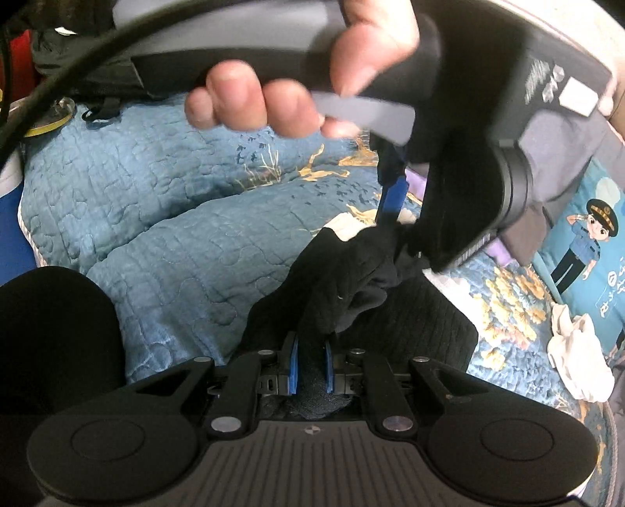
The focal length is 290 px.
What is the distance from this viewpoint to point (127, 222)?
25.9 centimetres

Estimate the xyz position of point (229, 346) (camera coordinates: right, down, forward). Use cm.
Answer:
(-5.7, 5.1, 18.9)

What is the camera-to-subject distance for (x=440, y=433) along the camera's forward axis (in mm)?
51

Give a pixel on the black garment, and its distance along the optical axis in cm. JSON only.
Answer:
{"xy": [344, 289], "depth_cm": 14.2}

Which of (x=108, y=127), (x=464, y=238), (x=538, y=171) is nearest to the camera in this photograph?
(x=464, y=238)

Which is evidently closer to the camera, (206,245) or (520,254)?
(206,245)

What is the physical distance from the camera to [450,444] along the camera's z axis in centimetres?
4.7

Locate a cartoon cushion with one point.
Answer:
[586, 250]

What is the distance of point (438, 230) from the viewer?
0.453 feet

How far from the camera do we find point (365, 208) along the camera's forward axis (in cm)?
36.3

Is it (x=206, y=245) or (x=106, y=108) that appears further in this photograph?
(x=106, y=108)

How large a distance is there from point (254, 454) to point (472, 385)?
59mm

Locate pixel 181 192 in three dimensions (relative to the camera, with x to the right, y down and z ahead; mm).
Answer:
(-157, -95, 309)

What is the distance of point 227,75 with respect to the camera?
0.236 feet

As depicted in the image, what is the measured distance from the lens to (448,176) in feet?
0.384

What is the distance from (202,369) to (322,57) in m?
0.106

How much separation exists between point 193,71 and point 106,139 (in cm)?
33.1

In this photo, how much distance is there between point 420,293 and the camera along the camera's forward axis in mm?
209

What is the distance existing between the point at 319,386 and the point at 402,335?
0.265 ft
